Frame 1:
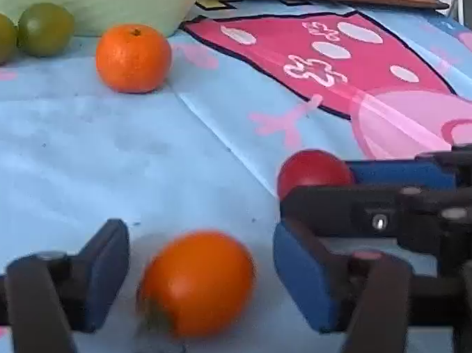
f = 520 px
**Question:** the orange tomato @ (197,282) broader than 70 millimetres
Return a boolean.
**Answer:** False

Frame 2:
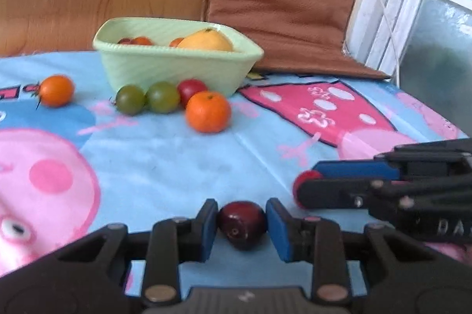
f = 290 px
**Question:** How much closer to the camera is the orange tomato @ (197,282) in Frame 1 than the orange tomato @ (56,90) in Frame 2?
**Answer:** 77 millimetres.

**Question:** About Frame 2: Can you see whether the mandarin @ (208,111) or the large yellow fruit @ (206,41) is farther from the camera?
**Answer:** The large yellow fruit.

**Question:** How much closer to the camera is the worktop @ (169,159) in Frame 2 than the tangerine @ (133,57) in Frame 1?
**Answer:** 42 millimetres.

